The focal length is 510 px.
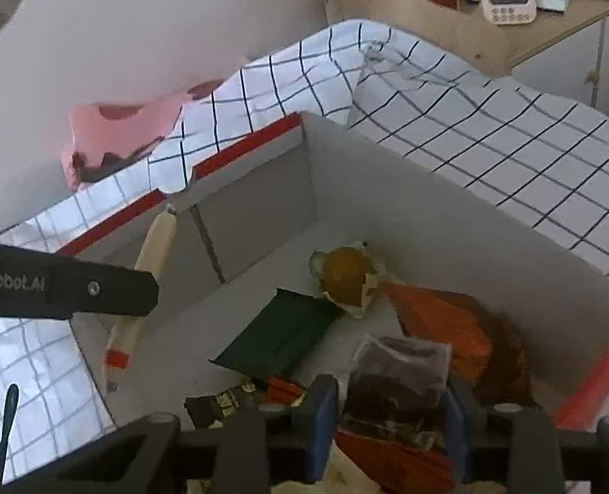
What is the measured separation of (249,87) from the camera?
59.2 cm

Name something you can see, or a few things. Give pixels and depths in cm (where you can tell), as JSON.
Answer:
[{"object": "cluttered cabinet", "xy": [563, 66], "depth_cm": 63.8}, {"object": "round yellow-brown snack", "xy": [346, 270], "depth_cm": 35.5}, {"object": "orange packet", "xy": [442, 328]}, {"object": "green packet", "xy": [278, 335], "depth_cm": 33.9}]

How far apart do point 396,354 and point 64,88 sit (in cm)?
61.6

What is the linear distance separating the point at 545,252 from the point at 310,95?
0.363 m

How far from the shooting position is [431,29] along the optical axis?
1.981 ft

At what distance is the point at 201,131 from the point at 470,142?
285 mm

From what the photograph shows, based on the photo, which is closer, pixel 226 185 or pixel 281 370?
pixel 281 370

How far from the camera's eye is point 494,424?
9.3 centimetres

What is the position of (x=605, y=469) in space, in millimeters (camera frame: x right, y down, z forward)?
(49, 38, 68)

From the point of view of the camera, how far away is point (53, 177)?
640 millimetres

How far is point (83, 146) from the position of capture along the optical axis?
0.570 m

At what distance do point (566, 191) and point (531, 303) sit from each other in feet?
0.644

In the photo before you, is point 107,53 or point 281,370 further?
point 107,53

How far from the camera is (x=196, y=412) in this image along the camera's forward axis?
0.974ft

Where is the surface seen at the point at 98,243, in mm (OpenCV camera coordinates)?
(-136, -3, 317)

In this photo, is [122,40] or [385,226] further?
[122,40]

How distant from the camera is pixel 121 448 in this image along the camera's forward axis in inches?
3.22

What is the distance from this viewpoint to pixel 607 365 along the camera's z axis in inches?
7.22
